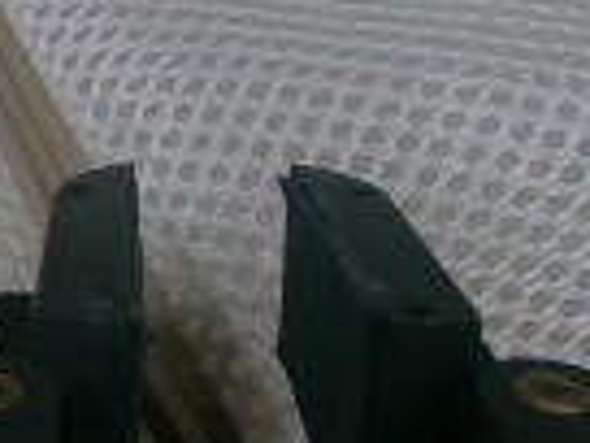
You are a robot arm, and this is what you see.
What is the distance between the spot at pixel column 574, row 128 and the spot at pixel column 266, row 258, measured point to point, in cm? roughly 4.2 cm
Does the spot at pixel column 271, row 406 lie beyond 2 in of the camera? Yes
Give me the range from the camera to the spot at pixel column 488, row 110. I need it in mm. Roughly 124 mm from the viewpoint.
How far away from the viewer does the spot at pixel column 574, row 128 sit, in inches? Close to 4.8 in.
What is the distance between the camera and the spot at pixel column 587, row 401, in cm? The spot at pixel column 587, row 401 sits about 7.3 cm away.
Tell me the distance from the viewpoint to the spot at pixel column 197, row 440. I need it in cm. 10.7 cm from the camera.
